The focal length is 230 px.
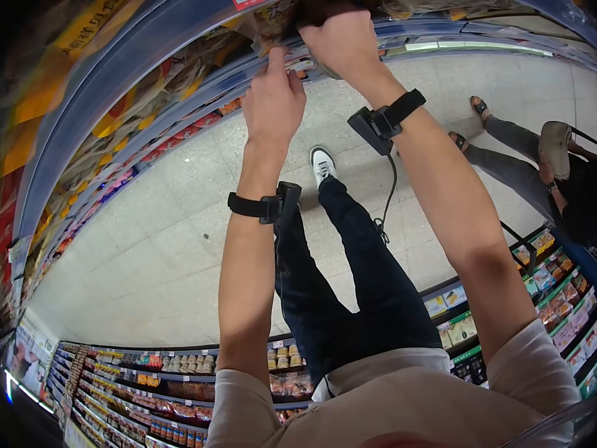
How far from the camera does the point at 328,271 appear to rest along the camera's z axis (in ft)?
4.88

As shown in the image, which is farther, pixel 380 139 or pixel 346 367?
pixel 346 367

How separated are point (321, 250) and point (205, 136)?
92.6cm

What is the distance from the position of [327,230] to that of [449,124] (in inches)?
36.53

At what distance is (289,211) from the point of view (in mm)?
339

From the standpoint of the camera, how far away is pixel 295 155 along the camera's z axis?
1.06 metres

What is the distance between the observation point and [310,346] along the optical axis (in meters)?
0.52

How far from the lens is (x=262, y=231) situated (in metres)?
0.29

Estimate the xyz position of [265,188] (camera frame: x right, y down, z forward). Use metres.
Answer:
(-0.042, -0.044, 0.283)

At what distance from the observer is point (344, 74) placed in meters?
0.22

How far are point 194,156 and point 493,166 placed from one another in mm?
1480

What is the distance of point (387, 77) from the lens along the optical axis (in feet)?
0.67

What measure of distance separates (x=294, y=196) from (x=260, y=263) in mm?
110

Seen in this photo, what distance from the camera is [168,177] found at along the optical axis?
1.08m

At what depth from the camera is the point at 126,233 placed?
48.86 inches

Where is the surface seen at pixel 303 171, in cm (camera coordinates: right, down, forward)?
(2.6, -26.9, 114.5)

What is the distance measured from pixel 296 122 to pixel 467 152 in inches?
43.87

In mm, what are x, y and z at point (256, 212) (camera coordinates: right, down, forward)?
(-54, -15, 289)

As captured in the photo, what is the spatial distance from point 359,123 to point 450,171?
0.465ft
